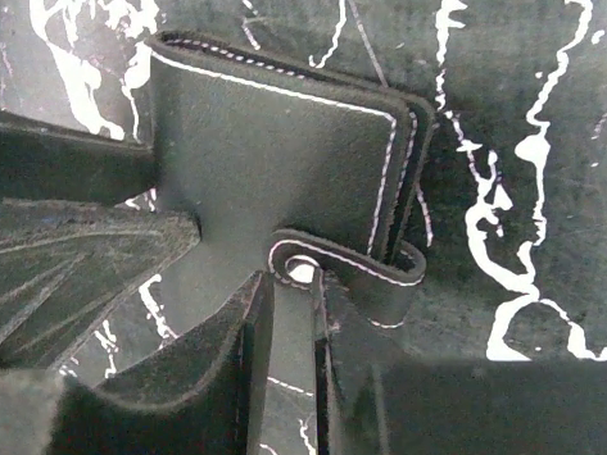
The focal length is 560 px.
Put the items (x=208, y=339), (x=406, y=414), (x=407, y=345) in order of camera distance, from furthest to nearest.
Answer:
(x=407, y=345)
(x=208, y=339)
(x=406, y=414)

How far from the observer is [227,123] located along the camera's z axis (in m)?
0.145

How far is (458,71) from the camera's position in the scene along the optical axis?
128 mm

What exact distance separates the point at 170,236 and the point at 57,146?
39 mm

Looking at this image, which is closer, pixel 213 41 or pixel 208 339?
pixel 208 339

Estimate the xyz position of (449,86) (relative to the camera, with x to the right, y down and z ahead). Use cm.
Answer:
(3.5, -3.4, 13.0)

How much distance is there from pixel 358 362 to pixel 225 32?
10.2 cm

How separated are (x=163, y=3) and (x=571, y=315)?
14.0 cm

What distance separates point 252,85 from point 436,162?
0.165 feet

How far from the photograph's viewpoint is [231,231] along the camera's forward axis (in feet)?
0.535

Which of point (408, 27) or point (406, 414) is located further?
point (408, 27)

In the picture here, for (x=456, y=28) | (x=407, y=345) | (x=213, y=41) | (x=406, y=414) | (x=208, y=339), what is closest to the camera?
(x=406, y=414)

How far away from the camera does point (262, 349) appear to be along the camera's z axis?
118 millimetres

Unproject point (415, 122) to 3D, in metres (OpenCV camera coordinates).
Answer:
(0.026, -0.024, 0.126)

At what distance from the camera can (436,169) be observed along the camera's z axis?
142mm

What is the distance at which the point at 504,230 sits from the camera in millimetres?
142

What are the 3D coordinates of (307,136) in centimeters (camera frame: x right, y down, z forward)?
(0.1, -2.2, 13.5)

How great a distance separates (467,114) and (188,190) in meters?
0.082

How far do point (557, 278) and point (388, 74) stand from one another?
68 mm

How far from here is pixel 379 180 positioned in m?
0.132

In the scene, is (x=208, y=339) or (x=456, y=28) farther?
(x=456, y=28)

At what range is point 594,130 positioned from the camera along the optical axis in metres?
0.121

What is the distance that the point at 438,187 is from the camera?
0.145m
